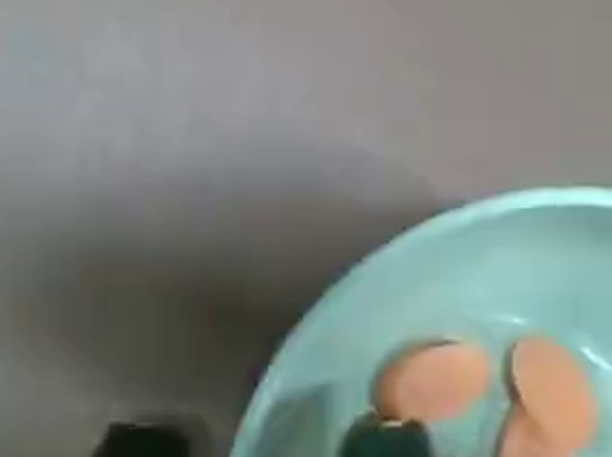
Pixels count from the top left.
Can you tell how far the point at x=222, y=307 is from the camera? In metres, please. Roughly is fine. 0.19 m
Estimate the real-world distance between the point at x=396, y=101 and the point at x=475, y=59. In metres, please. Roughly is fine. 0.02 m
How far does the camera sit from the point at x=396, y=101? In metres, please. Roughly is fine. 0.19 m
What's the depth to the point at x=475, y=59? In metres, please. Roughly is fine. 0.19 m
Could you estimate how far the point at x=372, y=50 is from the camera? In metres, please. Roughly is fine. 0.19 m
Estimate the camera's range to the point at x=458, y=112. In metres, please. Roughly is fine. 0.19 m
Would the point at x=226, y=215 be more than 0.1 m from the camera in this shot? yes
